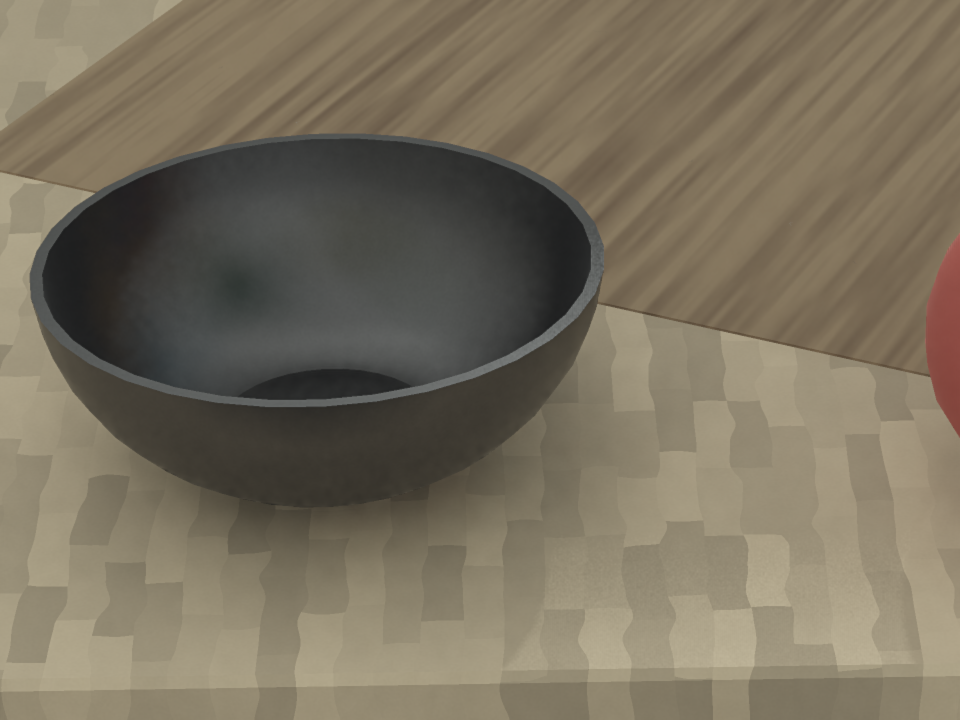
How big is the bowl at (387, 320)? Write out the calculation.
Physical size ≈ 12.7 cm
Edge pixels: (38, 320), (591, 320)
Size in pixels = 591 - 38 = 553 px
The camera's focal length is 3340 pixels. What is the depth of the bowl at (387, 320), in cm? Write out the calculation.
Depth = focal length × physical size / size in pixels = 3340 × 12.7 / 553 = 76.7 cm
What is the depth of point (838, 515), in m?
0.78
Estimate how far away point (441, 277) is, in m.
0.84
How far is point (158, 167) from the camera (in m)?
0.83
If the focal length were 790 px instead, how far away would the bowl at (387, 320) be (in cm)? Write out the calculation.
Depth = focal length × physical size / size in pixels = 790 × 12.7 / 553 = 18.1 cm
